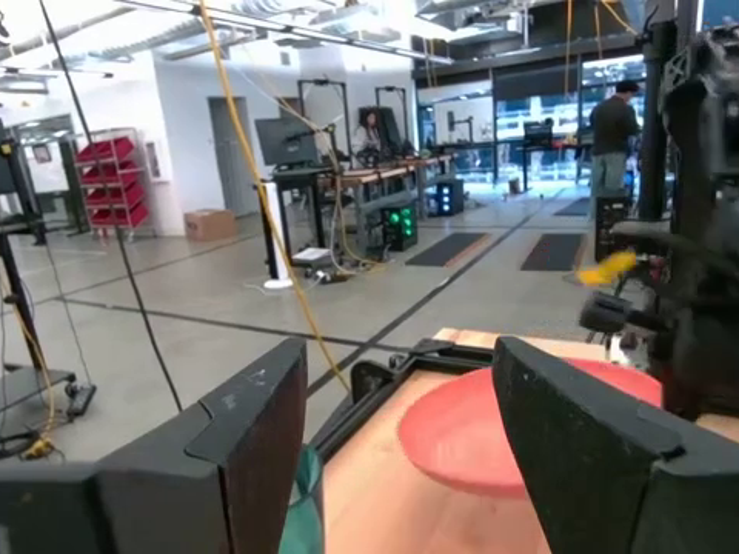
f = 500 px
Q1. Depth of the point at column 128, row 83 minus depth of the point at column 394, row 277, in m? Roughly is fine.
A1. The range offset of the point at column 128, row 83 beyond the point at column 394, row 277 is 1.8m.

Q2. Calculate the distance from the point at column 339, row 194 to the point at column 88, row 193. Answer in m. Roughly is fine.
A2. The point at column 88, row 193 lies at a distance from the point at column 339, row 194 of about 3.5m.

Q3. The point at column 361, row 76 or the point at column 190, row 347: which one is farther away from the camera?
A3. Between the point at column 361, row 76 and the point at column 190, row 347, the object deeper in the scene is the point at column 361, row 76.

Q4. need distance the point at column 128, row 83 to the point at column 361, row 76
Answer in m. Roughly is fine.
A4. A straight line from the point at column 128, row 83 to the point at column 361, row 76 would be 3.0m long.

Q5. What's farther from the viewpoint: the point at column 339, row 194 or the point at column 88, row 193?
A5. From the camera's viewpoint, the farther of the point at column 339, row 194 and the point at column 88, row 193 is the point at column 88, row 193.

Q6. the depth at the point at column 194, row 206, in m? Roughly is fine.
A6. The point at column 194, row 206 is at a depth of 6.8m.

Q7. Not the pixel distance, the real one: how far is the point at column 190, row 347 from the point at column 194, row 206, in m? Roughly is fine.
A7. Going straight from the point at column 190, row 347 to the point at column 194, row 206 covers 3.9m.

